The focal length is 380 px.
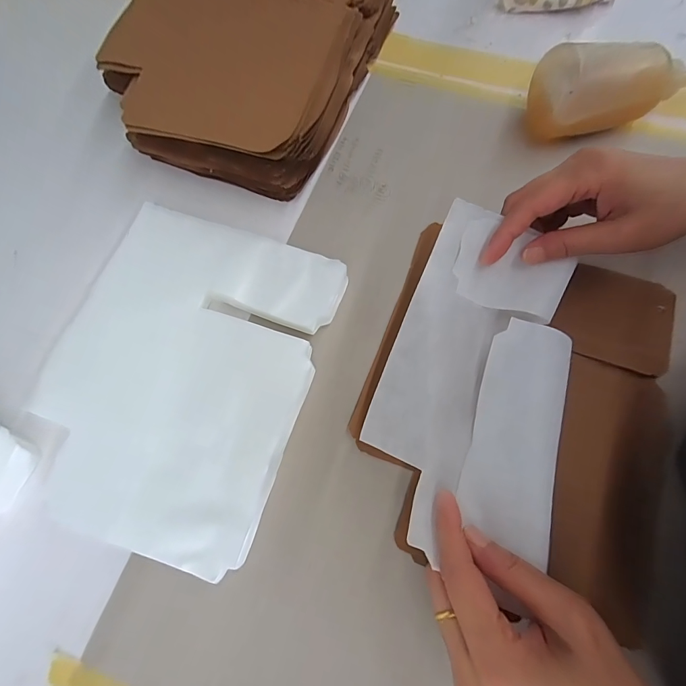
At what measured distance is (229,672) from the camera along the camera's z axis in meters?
0.233

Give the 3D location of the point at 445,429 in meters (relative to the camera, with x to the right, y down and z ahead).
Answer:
(0.065, 0.055, 0.241)

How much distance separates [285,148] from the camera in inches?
11.14

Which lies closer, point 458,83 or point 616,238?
point 616,238

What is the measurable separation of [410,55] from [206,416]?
396 mm

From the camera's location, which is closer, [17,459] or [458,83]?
[17,459]

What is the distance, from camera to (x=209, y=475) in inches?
9.69

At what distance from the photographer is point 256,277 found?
11.59 inches

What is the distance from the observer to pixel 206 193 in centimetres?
34.6

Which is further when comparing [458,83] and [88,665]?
[458,83]

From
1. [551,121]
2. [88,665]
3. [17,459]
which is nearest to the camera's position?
[88,665]

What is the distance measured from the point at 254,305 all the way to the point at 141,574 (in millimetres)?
187

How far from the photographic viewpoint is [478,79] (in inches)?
15.11

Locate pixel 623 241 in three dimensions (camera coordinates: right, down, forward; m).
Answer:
(0.174, -0.063, 0.237)

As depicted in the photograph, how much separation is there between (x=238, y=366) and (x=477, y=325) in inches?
6.62

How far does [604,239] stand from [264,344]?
0.767 ft

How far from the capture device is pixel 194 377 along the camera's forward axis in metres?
0.271

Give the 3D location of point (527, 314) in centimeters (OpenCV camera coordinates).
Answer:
(12.3, -1.9, 25.5)

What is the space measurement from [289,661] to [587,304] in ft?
1.035

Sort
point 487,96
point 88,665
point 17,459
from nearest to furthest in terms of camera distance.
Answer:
point 88,665
point 17,459
point 487,96

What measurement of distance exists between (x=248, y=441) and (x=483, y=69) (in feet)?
1.364

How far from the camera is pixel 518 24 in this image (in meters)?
0.411

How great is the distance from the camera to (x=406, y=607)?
248mm
